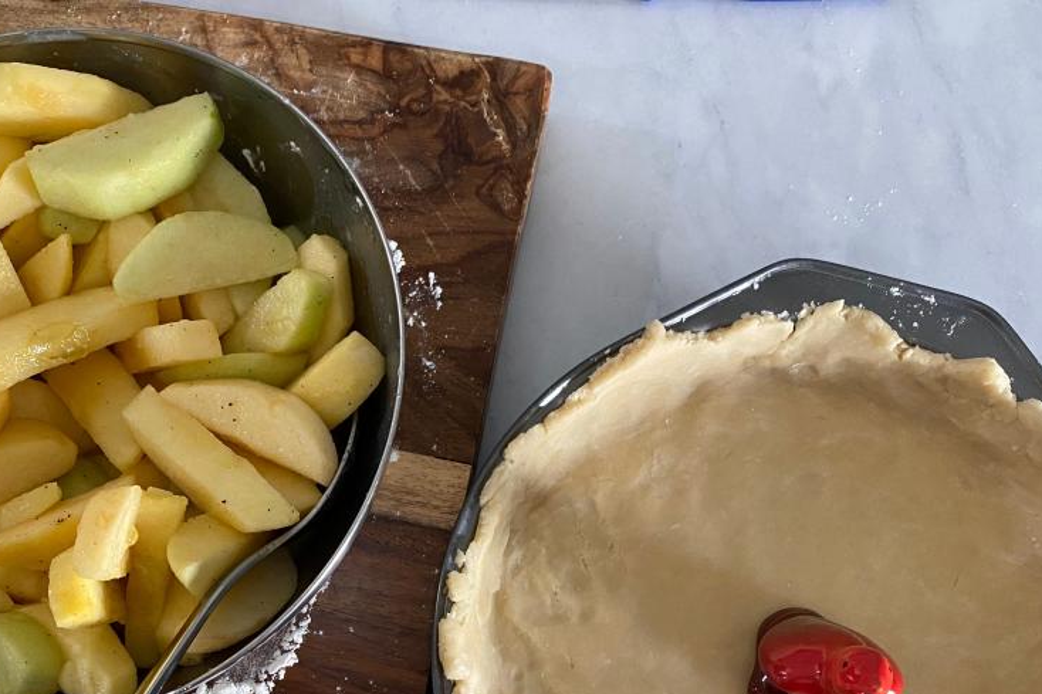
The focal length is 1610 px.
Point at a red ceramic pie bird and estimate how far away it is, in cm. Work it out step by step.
Location: (818, 672)
Opposite edges: (755, 662), (903, 687)
Span in pixels = sqrt((903 - 755)^2 + (687 - 662)^2) = 150 px
True span: about 5.1 cm
Depth = focal length * true span / span in pixels = 1610 * 5.1 / 150 = 54.7 cm
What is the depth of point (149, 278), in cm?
56.6
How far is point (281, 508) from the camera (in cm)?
55.9
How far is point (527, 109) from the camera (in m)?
0.656
